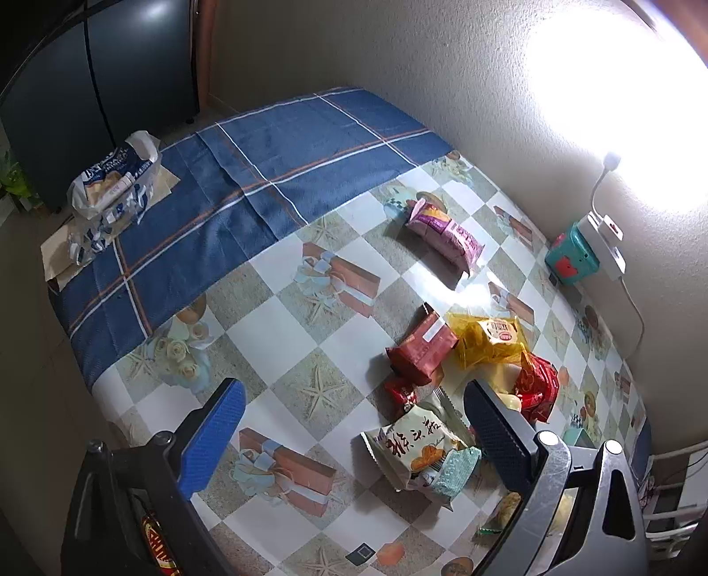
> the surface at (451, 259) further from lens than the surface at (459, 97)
Nope
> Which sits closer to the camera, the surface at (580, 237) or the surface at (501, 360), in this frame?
The surface at (501, 360), by the look of it.
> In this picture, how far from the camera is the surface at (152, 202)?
Around 26.5 cm.
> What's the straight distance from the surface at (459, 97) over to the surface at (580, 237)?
It comes to 33.1 cm.
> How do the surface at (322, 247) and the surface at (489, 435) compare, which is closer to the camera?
Pretty sure it's the surface at (489, 435).
